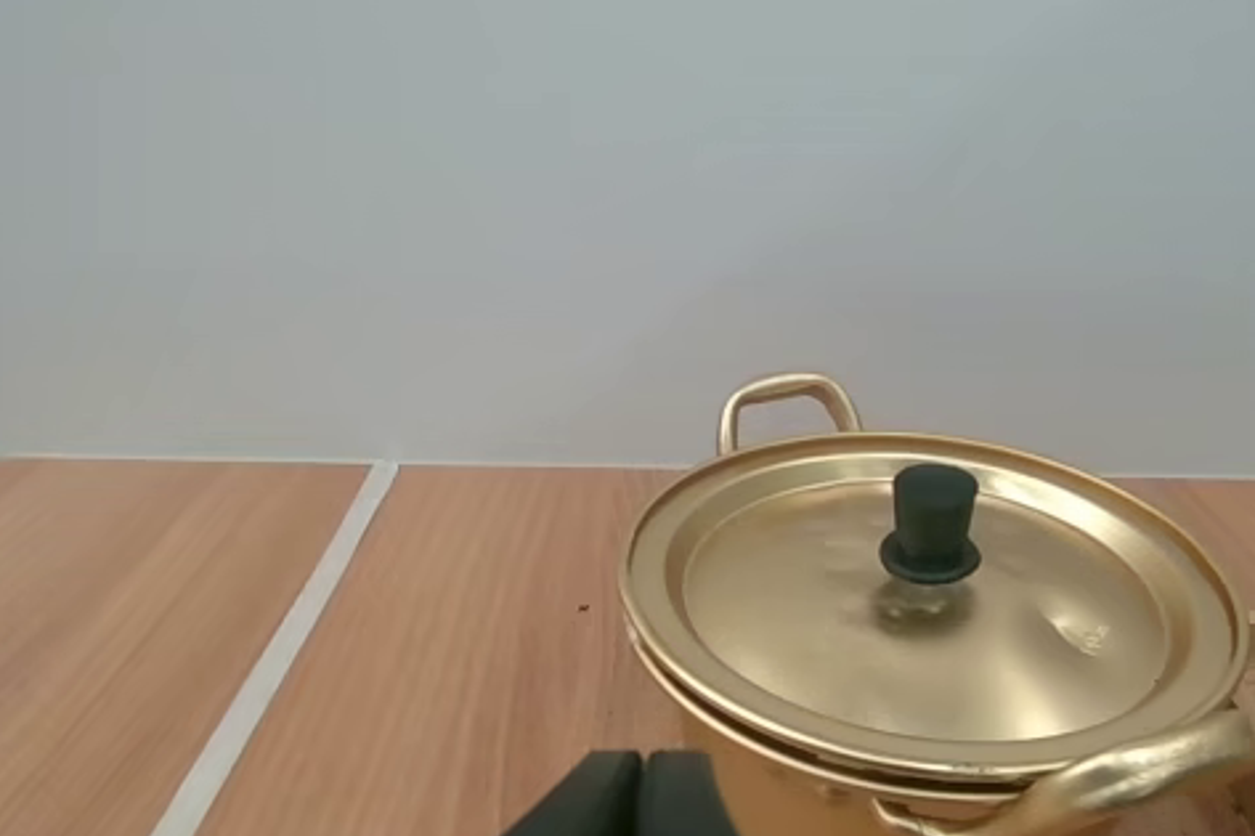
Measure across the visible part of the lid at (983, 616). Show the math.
True span ≈ 16.4 cm
Endpoints: (628, 557), (1243, 660)
Apparent span = √((1243 − 628)² + (660 − 557)²) = 624 px
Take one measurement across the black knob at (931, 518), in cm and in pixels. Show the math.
True span ≈ 3.2 cm
Endpoints: (931, 465), (931, 585)
Apparent span = 585 − 465 = 120 px
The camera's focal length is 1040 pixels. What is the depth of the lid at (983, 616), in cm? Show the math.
Distance from the camera = focal length × true span ÷ apparent span = 1040 × 16.4 ÷ 624 = 27.3 cm
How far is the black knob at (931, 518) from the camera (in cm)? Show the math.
Distance from the camera = focal length × true span ÷ apparent span = 1040 × 3.2 ÷ 120 = 27.7 cm
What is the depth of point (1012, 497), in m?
0.340
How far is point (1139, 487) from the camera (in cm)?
49.8
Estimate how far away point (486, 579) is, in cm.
41.2
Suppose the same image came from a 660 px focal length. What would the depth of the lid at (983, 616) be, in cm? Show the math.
Distance from the camera = focal length × true span ÷ apparent span = 660 × 16.4 ÷ 624 = 17.3 cm
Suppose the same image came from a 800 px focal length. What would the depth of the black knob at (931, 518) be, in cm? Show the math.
Distance from the camera = focal length × true span ÷ apparent span = 800 × 3.2 ÷ 120 = 21.3 cm
